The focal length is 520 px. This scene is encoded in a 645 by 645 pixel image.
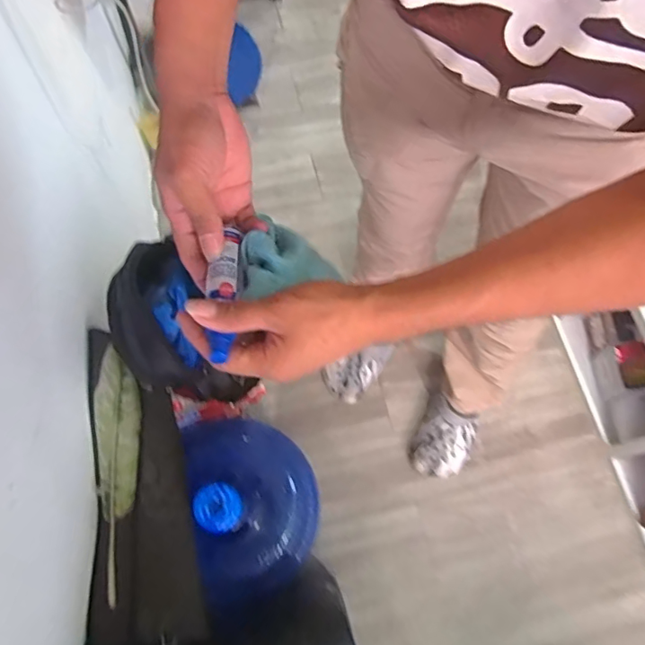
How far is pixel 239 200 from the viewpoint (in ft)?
1.459

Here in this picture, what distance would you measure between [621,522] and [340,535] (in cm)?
56.3

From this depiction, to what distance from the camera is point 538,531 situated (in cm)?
103.5

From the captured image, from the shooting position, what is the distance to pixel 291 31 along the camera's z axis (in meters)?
1.508

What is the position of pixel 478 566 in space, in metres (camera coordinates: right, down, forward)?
(0.308, 0.482, 1.021)

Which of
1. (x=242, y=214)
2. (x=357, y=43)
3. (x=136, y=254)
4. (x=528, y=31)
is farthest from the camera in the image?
(x=136, y=254)

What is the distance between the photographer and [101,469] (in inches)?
26.07

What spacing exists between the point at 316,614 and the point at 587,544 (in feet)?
2.283

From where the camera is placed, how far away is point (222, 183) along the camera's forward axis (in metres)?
0.431

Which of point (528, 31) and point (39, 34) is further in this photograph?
point (39, 34)

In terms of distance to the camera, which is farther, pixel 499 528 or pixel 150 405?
pixel 499 528

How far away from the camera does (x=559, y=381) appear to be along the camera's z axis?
1139 millimetres

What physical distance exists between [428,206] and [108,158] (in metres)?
0.636

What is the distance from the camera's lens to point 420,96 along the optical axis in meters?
0.500

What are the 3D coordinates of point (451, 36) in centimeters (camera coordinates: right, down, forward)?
(7.3, -16.2, 29.3)

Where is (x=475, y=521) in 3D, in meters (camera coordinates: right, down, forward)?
(0.310, 0.402, 1.045)

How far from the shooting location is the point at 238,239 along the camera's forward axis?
43.1cm

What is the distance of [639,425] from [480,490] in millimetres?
331

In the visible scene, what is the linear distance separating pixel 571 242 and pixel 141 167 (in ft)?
3.545

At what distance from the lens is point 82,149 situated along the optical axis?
867 mm

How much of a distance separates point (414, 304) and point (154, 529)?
0.466m

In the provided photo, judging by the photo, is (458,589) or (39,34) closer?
(39,34)

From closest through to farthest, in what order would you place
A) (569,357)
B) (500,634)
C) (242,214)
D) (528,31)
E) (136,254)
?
(528,31)
(242,214)
(136,254)
(500,634)
(569,357)
